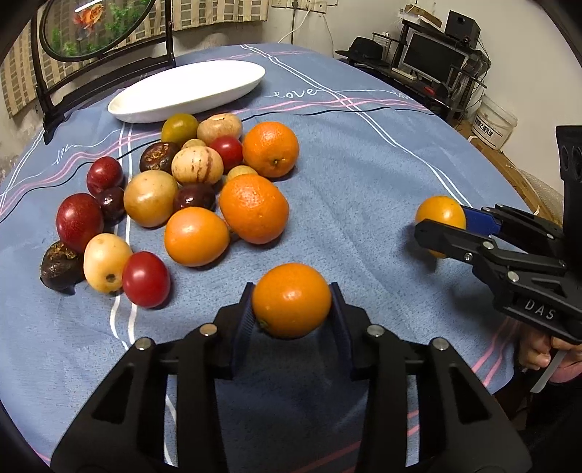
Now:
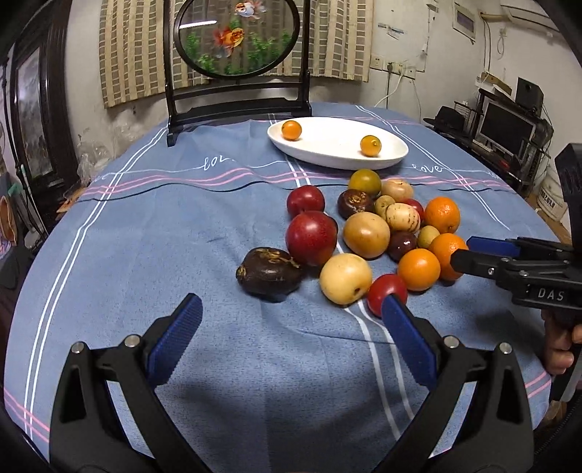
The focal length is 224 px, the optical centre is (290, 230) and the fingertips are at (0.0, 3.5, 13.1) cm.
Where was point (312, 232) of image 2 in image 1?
[69, 219]
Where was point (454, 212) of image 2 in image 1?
[282, 140]
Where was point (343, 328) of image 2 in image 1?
[98, 322]
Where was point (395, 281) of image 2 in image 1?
[146, 260]
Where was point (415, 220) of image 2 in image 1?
[203, 165]
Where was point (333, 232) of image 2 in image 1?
[95, 210]
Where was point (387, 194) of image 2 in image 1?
[196, 138]
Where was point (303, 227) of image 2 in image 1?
[64, 215]
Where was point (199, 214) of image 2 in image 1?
[39, 216]
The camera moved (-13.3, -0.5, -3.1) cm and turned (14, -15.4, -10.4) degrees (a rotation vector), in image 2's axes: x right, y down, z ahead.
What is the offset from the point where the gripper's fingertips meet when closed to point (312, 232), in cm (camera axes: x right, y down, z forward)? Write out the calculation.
Match in image 1: (69, 219)
Lens distortion: too large to triangulate
Estimated depth ≈ 16.0 cm
Right of the camera = (x − centre x) × depth ÷ focal length = (312 − 290) × 16.0 ÷ 224 = 1.6 cm
Down from the camera = (y − centre y) × depth ÷ focal length = (232 − 230) × 16.0 ÷ 224 = 0.1 cm
Offset = (right, down, depth) − fingertips = (1.6, 0.1, 16.0) − (0.0, 3.5, 13.1) = (1.6, -3.4, 2.9) cm
Would closing now pinch that exact spot? no
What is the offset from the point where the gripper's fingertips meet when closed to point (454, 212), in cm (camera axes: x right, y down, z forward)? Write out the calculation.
Match in image 1: (282, 140)
Lens distortion: too large to triangulate
Estimated depth ≈ 19.7 cm
Right of the camera ≈ 18.0 cm
Down from the camera ≈ -2.0 cm
Offset = (right, down, depth) − fingertips = (18.0, -2.0, 19.7) − (0.0, 3.5, 13.1) = (18.0, -5.5, 6.6) cm
Would closing now pinch that exact spot? no
